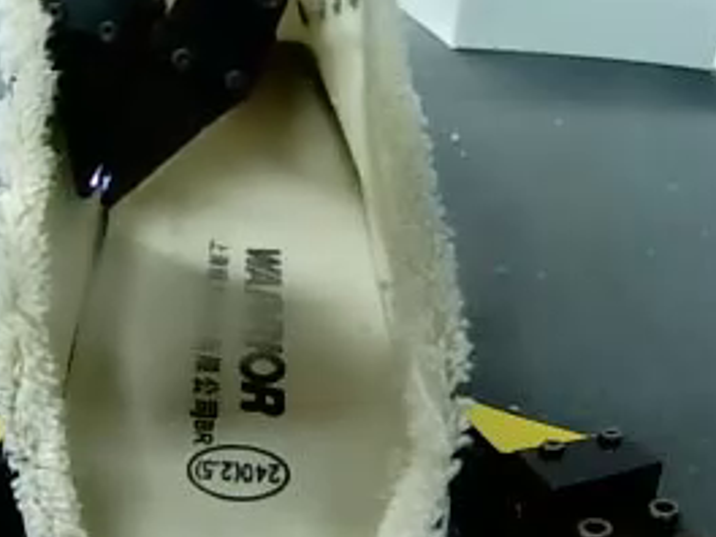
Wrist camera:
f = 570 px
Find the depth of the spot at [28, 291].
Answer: I'd say 0.076 m.
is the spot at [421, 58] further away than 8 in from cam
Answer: Yes
